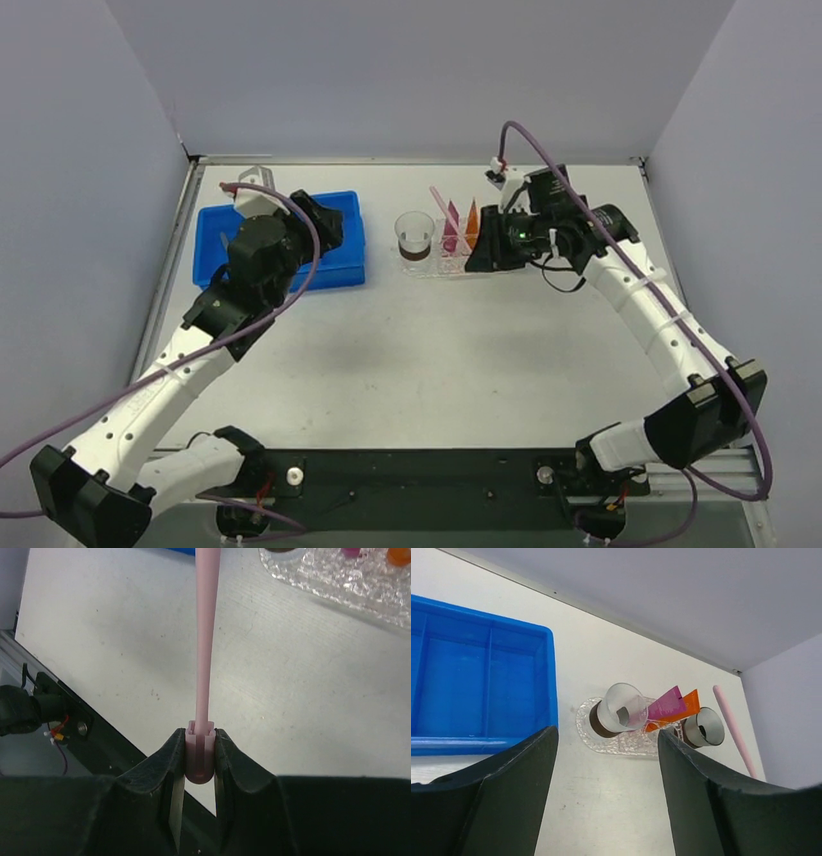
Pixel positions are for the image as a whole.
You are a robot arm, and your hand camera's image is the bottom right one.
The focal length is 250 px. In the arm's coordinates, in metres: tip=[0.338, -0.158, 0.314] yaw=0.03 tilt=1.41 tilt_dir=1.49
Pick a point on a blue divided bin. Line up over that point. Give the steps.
Blue divided bin: at (474, 670)
Spot straight below the gripper: (501, 794)
Error right in the image ≈ -0.083 m
Error up in the image ≈ 0.185 m
Image right, in the arm's axes = (cos(yaw), sin(yaw)) = (cos(0.03), sin(0.03)) = (1.000, 0.030)
Image up, in the arm's axes = (-sin(yaw), cos(yaw)) = (-0.030, 1.000)
Move = error right × image right + error up × image up = -0.083 × (1.000, 0.030) + 0.185 × (-0.030, 1.000) = (-0.089, 0.183) m
New position = tip + move = (0.338, -0.158) + (-0.089, 0.183) = (0.249, 0.025) m
Length of the move = √((-0.089)² + 0.183²) = 0.203 m
Lined up already (within 0.02 m)? 0.203 ≥ 0.02, so no
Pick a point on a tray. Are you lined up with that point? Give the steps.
Tray: at (623, 744)
Spot straight below the gripper: (501, 794)
Error right in the image ≈ 0.211 m
Error up in the image ≈ 0.119 m
Image right, in the arm's axes = (cos(yaw), sin(yaw)) = (cos(0.03), sin(0.03)) = (1.000, 0.030)
Image up, in the arm's axes = (-sin(yaw), cos(yaw)) = (-0.030, 1.000)
Move = error right × image right + error up × image up = 0.211 × (1.000, 0.030) + 0.119 × (-0.030, 1.000) = (0.207, 0.125) m
New position = tip + move = (0.338, -0.158) + (0.207, 0.125) = (0.545, -0.033) m
Length of the move = √(0.207² + 0.125²) = 0.242 m
Lined up (within 0.02 m)? 0.242 ≥ 0.02, so no
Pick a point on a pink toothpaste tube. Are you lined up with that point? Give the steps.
Pink toothpaste tube: at (668, 702)
Spot straight below the gripper: (501, 794)
Error right in the image ≈ 0.214 m
Error up in the image ≈ 0.157 m
Image right, in the arm's axes = (cos(yaw), sin(yaw)) = (cos(0.03), sin(0.03)) = (1.000, 0.030)
Image up, in the arm's axes = (-sin(yaw), cos(yaw)) = (-0.030, 1.000)
Move = error right × image right + error up × image up = 0.214 × (1.000, 0.030) + 0.157 × (-0.030, 1.000) = (0.209, 0.163) m
New position = tip + move = (0.338, -0.158) + (0.209, 0.163) = (0.547, 0.005) m
Length of the move = √(0.209² + 0.163²) = 0.265 m
Lined up (within 0.02 m)? 0.265 ≥ 0.02, so no
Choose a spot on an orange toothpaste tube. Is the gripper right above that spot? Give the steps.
Orange toothpaste tube: at (686, 707)
Spot straight below the gripper: (501, 794)
Error right in the image ≈ 0.226 m
Error up in the image ≈ 0.139 m
Image right, in the arm's axes = (cos(yaw), sin(yaw)) = (cos(0.03), sin(0.03)) = (1.000, 0.030)
Image up, in the arm's axes = (-sin(yaw), cos(yaw)) = (-0.030, 1.000)
Move = error right × image right + error up × image up = 0.226 × (1.000, 0.030) + 0.139 × (-0.030, 1.000) = (0.222, 0.146) m
New position = tip + move = (0.338, -0.158) + (0.222, 0.146) = (0.560, -0.012) m
Length of the move = √(0.222² + 0.146²) = 0.266 m
Lined up (within 0.02 m)? 0.266 ≥ 0.02, so no
